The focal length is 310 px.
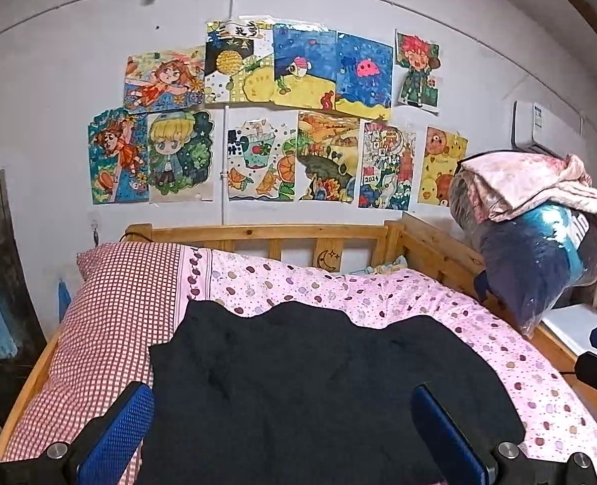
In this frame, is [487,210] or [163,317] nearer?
[163,317]

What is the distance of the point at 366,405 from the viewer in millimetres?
340

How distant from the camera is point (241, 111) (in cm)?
112.4

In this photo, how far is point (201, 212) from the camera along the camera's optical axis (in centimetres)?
122.9

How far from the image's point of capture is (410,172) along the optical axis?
53.34 inches

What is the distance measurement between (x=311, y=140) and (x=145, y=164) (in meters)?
0.672

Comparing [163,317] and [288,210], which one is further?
[288,210]

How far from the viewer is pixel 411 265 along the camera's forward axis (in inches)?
49.03

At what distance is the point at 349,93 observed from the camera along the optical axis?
3.847 feet

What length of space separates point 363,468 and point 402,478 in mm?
60

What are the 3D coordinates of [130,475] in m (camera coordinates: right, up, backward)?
(-0.188, -0.249, -0.232)

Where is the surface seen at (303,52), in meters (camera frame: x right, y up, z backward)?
(0.029, 0.772, -1.076)

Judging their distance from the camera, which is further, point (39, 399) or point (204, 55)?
point (204, 55)

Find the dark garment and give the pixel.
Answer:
(318, 409)

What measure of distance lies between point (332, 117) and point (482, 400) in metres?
1.126

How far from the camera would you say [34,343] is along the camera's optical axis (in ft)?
4.040

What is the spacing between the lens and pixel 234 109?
111.5 cm

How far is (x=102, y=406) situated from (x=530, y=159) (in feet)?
3.924
